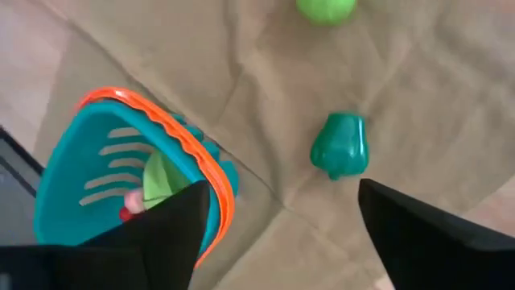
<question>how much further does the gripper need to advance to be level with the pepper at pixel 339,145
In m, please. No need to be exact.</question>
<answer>The pepper at pixel 339,145: 0.09 m.</answer>
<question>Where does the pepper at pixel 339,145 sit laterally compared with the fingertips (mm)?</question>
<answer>50 mm to the right, more or less.</answer>
